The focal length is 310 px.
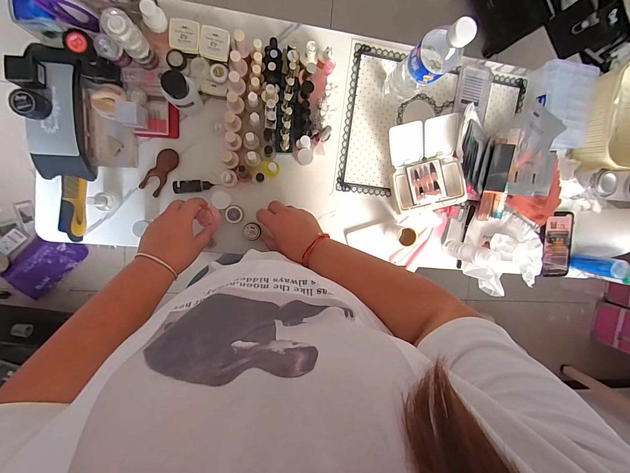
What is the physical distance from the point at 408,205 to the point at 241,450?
0.534 meters

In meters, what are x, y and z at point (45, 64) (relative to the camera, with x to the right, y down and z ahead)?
(-0.413, -0.264, 0.477)

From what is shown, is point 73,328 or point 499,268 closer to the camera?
point 73,328

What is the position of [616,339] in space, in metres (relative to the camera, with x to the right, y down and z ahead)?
(1.507, 0.514, 1.551)

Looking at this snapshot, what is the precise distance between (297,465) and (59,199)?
61.7 centimetres

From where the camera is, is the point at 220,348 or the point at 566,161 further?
the point at 566,161

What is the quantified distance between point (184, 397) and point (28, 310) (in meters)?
1.315

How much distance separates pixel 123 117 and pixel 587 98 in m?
0.880

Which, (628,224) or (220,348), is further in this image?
(628,224)

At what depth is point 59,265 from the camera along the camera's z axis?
1200 millimetres

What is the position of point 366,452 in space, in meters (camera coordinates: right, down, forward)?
(0.027, 0.115, 0.165)

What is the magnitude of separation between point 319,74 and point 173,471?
578mm

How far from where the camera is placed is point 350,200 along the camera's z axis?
0.637 m

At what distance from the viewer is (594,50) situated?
1.087 meters

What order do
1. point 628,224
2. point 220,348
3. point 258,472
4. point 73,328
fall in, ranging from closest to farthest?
point 258,472, point 220,348, point 73,328, point 628,224

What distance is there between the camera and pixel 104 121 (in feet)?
1.786

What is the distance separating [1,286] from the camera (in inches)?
46.95

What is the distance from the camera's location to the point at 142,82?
53.1cm

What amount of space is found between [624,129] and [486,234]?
417 millimetres

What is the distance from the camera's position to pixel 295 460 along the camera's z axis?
0.167 meters

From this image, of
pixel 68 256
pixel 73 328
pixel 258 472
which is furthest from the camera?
pixel 68 256

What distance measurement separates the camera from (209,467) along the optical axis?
0.535 feet

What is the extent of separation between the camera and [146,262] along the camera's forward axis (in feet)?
1.439
